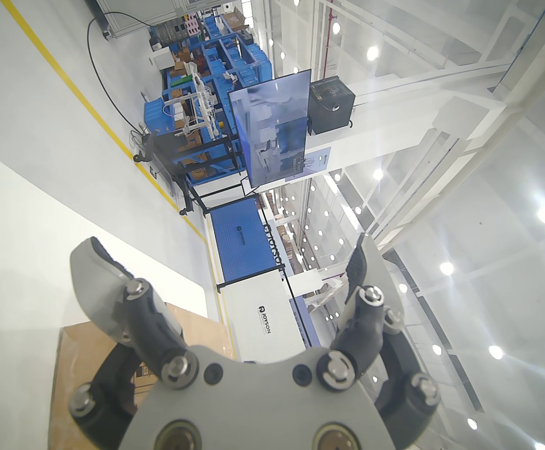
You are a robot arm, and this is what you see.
> Give the 3D distance separating the surface at 186,71 and the surface at 431,190.
[a] 10.5 meters [b] 5.8 meters
b
> Estimate the camera's range to the surface at 219,175.
[a] 2.2 meters [b] 3.4 meters [c] 1.4 meters
b
> If you measured straight from the surface at 184,224 to the surface at 341,188 with a ruler, what would you get?
[a] 2.4 meters [b] 0.6 meters [c] 4.7 meters [d] 1.2 meters
c
> By how much does the camera's distance to the surface at 341,188 exceed its distance to the surface at 186,71?
[a] 4.8 meters [b] 1.0 meters [c] 2.2 meters [d] 0.5 meters
c
> How much distance separates the camera from the surface at 279,117?
[a] 5.6 meters [b] 3.5 meters [c] 2.2 meters [d] 1.4 meters
c
> How far does the surface at 229,138 lie from the point of view of this shot?
[a] 2.4 meters [b] 3.8 meters
a
> What's the depth of the surface at 184,224 in this frame?
[a] 4.8 meters [b] 2.8 meters
b
